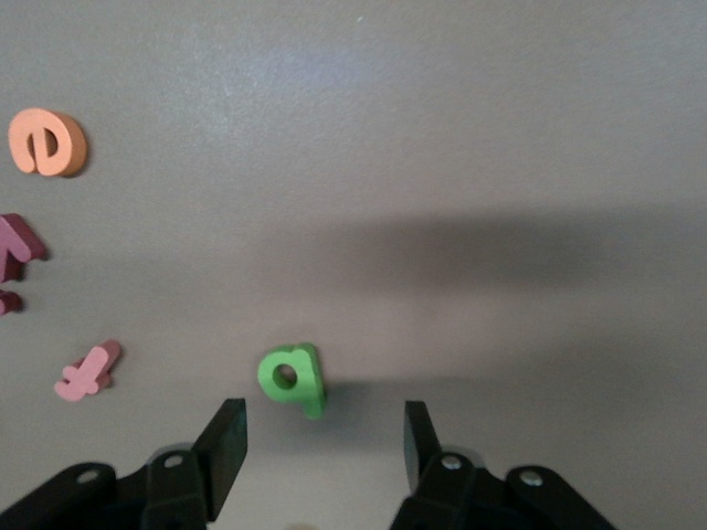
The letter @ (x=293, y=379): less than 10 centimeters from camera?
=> no
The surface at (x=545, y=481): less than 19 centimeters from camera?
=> yes
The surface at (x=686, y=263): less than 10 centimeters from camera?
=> no
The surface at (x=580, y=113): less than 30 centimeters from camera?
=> yes
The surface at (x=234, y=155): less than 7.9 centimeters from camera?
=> no
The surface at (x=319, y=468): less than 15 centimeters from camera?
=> no
